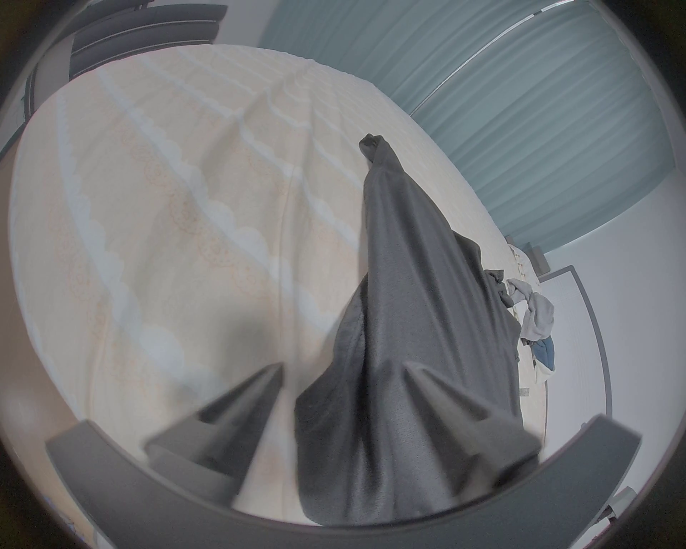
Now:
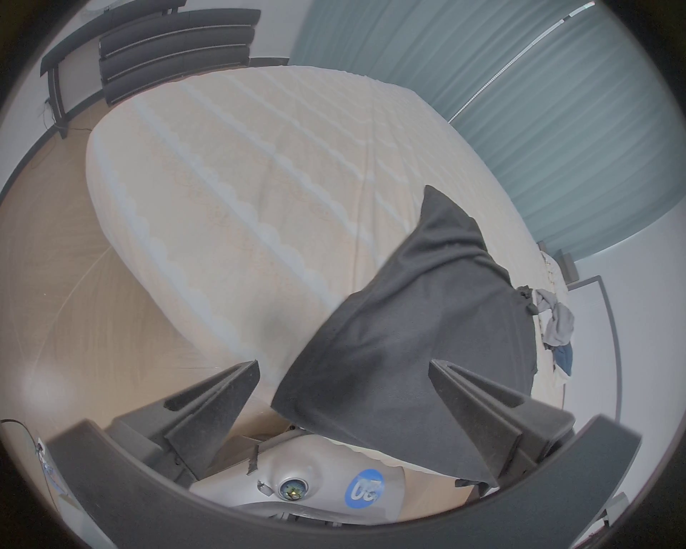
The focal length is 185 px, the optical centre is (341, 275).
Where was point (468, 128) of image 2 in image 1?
[431, 123]
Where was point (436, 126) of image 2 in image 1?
[387, 108]
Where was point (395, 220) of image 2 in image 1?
[265, 161]
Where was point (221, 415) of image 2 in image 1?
on the gripper
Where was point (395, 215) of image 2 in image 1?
[268, 156]
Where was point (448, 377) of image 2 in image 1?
on the gripper
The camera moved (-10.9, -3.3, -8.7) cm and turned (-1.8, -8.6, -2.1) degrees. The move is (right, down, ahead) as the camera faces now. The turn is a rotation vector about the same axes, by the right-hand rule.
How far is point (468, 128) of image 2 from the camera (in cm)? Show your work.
In image 1: (431, 123)
Lens distortion: too large to triangulate
Estimated depth ≈ 97.2 cm
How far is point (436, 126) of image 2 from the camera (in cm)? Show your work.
In image 1: (387, 108)
Lens distortion: too large to triangulate
Estimated depth ≈ 57.6 cm
